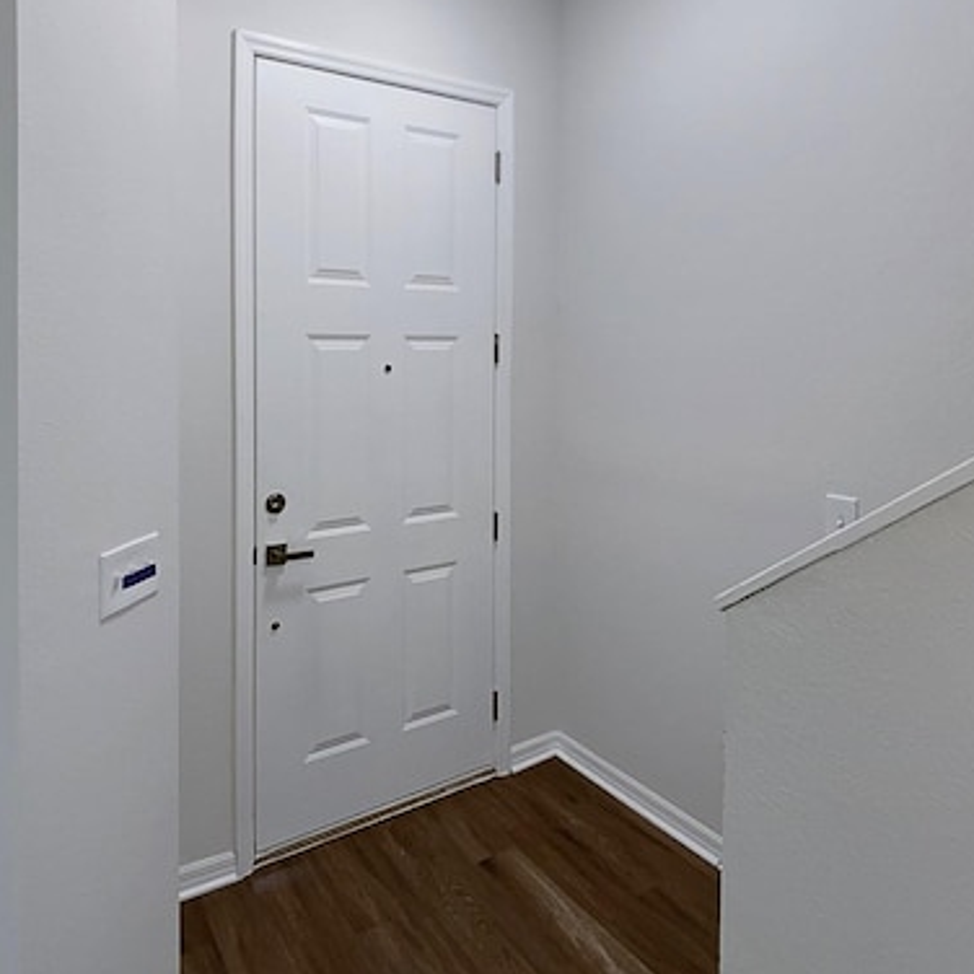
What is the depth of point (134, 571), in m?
1.392
